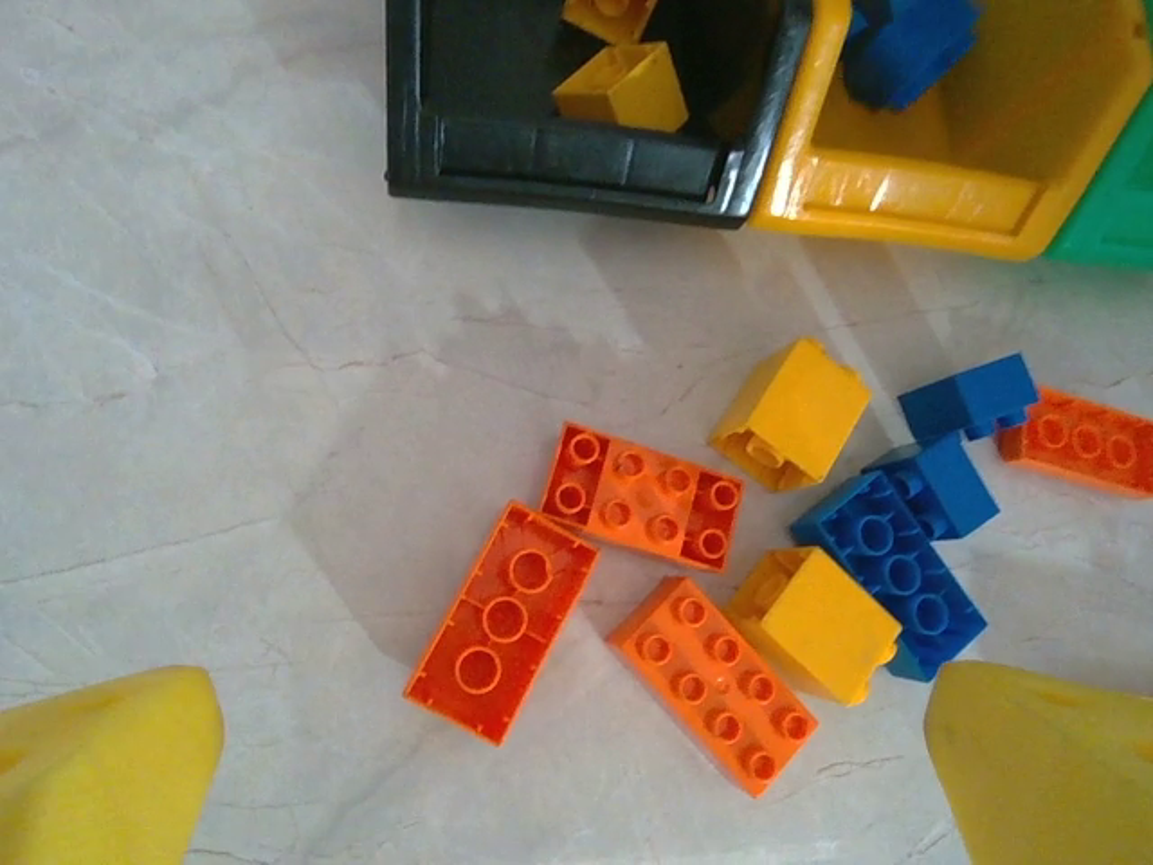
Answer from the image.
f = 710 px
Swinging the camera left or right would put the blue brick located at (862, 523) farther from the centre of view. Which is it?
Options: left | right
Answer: left
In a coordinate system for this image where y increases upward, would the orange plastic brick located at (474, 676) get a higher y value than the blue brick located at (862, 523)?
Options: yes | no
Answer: no
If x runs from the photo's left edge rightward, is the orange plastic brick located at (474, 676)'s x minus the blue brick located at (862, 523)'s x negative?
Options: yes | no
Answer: yes
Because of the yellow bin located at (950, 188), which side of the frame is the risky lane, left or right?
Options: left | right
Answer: right
